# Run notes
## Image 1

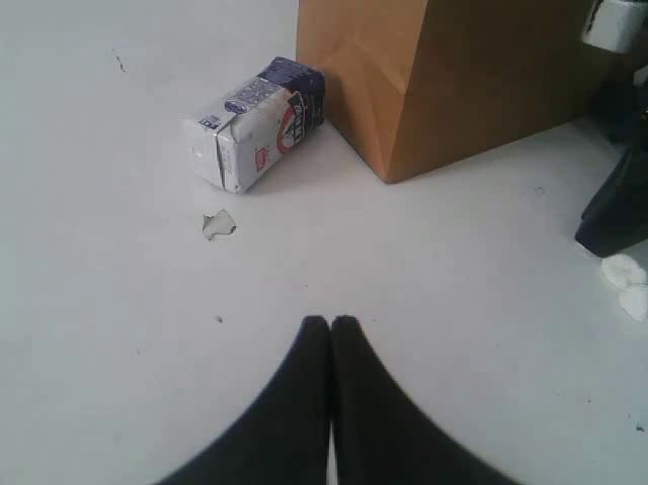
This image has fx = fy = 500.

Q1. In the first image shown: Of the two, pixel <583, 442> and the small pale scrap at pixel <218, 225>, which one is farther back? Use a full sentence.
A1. Of pixel <583, 442> and the small pale scrap at pixel <218, 225>, the camera is farther from the small pale scrap at pixel <218, 225>.

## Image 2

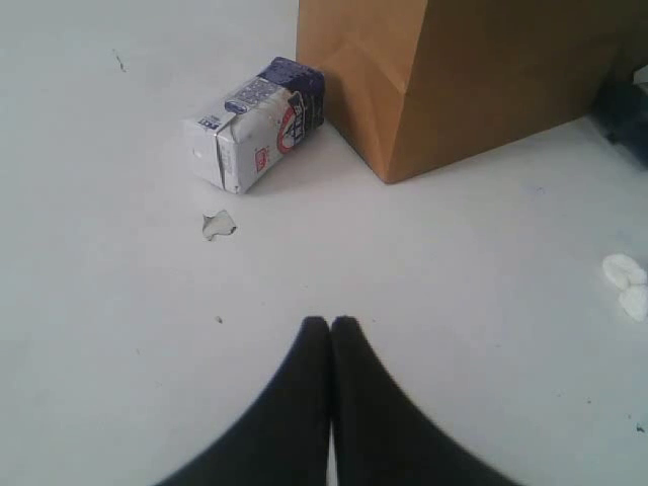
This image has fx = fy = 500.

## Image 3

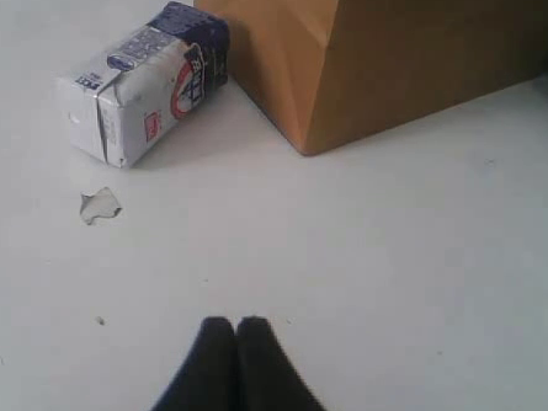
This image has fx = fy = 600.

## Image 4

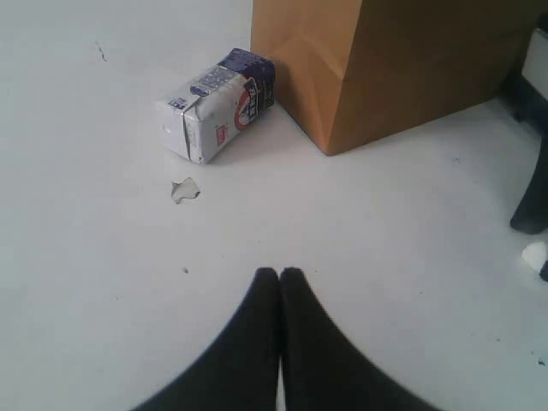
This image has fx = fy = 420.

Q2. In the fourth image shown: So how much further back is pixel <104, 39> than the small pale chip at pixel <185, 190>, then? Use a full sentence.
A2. Pixel <104, 39> sits deeper in the scene than the small pale chip at pixel <185, 190>, by 14.9 centimetres.

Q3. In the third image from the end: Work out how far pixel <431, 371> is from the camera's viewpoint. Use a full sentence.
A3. Measured from the camera, pixel <431, 371> is 24.9 centimetres away.

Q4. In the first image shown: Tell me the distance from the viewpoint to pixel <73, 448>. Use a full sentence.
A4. Pixel <73, 448> has a depth from the camera of 21.1 centimetres.

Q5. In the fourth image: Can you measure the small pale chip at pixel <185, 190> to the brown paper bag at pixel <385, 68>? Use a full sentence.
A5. The brown paper bag at pixel <385, 68> lies at a distance from the small pale chip at pixel <185, 190> of about 16.9 centimetres.

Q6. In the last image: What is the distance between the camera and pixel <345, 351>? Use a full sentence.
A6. The distance between the camera and pixel <345, 351> comes out to 7.7 centimetres.

